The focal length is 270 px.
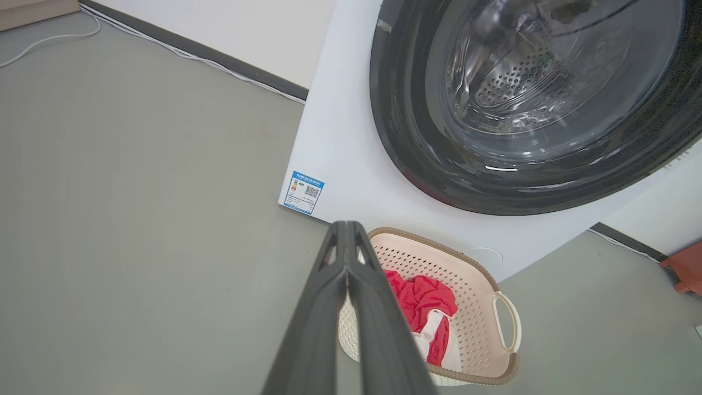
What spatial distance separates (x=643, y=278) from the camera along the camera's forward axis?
1.029 metres

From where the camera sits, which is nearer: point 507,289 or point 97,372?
point 97,372

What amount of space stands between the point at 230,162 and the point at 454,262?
0.578 m

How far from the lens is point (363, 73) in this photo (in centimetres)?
38.5

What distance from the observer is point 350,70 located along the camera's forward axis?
38.6cm

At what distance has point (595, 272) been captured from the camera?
93.8cm

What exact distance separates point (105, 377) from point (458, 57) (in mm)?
647

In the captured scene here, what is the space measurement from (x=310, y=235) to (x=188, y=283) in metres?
0.251

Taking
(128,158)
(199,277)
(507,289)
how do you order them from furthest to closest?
1. (507,289)
2. (128,158)
3. (199,277)

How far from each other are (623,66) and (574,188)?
0.191 metres

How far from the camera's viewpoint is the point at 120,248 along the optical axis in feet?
1.463

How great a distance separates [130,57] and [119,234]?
26.47 inches

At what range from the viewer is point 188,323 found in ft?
1.347

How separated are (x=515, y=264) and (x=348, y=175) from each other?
430 millimetres

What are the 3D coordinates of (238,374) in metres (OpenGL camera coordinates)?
(-0.163, -0.277, -0.387)

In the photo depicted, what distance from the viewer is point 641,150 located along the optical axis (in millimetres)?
378

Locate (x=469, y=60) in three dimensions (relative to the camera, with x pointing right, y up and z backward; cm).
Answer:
(17.4, 18.5, -38.0)

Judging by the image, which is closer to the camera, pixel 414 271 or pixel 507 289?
pixel 414 271

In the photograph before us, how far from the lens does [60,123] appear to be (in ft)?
1.856

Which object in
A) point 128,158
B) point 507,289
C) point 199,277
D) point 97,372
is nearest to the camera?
point 97,372

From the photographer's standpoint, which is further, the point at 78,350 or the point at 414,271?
the point at 414,271

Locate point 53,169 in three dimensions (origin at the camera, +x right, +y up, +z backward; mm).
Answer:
(-571, 37, -491)

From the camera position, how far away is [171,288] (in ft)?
1.430
